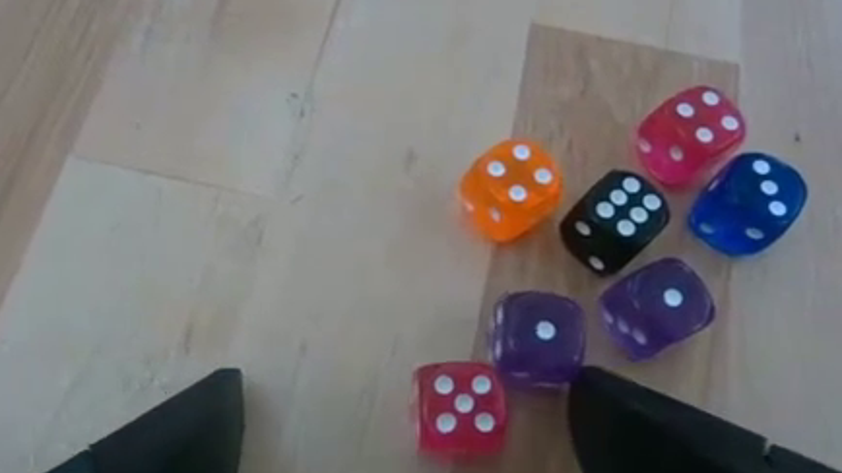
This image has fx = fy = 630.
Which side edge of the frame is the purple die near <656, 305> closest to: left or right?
right
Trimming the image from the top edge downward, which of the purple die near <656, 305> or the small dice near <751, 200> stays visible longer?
the purple die
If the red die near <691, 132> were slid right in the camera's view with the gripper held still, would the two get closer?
no
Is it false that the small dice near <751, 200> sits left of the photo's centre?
yes
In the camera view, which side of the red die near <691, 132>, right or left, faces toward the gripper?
left
